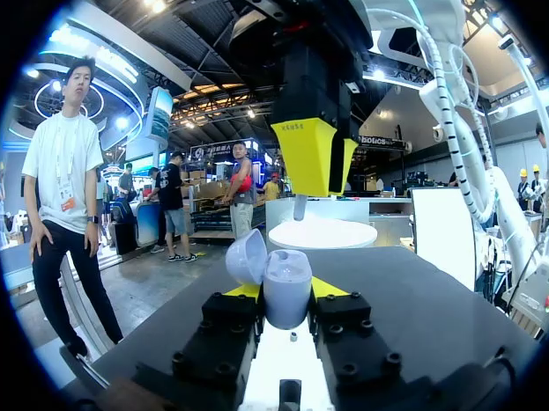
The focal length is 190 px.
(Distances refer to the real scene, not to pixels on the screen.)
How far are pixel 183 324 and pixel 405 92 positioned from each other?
529.5 cm

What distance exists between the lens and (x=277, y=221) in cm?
144.9

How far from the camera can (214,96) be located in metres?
4.963

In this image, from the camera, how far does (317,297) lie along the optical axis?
0.084 meters

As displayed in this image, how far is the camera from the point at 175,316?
10.07 inches

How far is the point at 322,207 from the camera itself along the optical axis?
4.696ft

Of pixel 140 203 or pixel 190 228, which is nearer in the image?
pixel 140 203

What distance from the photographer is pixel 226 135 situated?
5930mm

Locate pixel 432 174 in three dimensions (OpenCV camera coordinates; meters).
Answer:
(4.014, -0.820, 3.430)

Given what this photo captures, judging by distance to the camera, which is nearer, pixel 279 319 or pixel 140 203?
pixel 279 319

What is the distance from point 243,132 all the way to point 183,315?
638.6cm

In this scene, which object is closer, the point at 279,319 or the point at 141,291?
the point at 279,319

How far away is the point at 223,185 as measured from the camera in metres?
3.274

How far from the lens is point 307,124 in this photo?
71 millimetres

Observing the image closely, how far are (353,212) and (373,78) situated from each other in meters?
2.958

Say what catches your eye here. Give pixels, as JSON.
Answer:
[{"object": "small pale earbud", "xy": [299, 207]}]

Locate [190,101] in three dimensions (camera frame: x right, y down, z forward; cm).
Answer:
(-278.2, -338.4, 493.3)

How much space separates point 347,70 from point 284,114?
0.066 m
